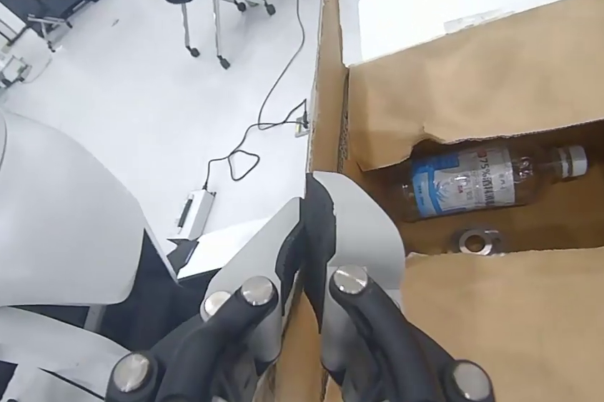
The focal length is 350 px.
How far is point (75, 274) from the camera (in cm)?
34.2
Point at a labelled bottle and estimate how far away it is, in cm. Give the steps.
Pixel: (488, 175)
Opposite edges: (395, 190), (587, 161)
Apparent size = sqrt((587 - 395)^2 + (190 - 161)^2) = 194 px
True size: about 17.7 cm
Depth = focal length * true size / apparent size = 350 * 17.7 / 194 = 31.9 cm
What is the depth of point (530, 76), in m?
0.24
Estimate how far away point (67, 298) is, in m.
0.34
